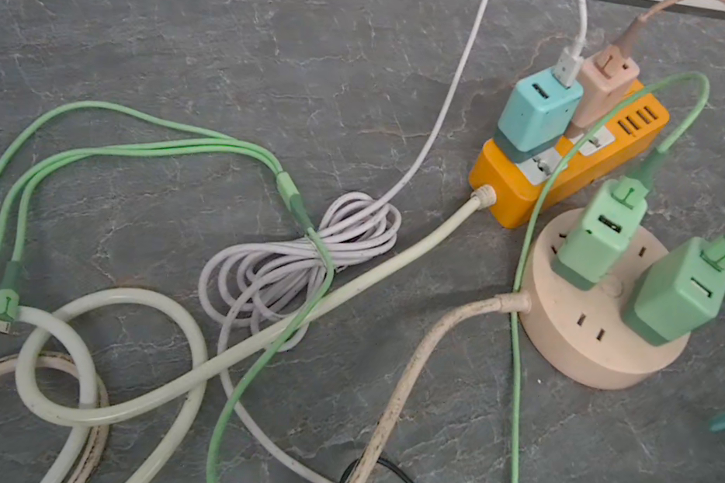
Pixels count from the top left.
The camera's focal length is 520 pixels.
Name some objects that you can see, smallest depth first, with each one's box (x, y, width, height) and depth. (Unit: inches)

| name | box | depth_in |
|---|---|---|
| green charger plug | [553, 175, 94, 115] | 10.5 |
| round beige power strip | [520, 209, 169, 181] | 11.3 |
| blue charger plug | [494, 69, 90, 94] | 11.7 |
| orange power strip | [469, 82, 201, 146] | 12.8 |

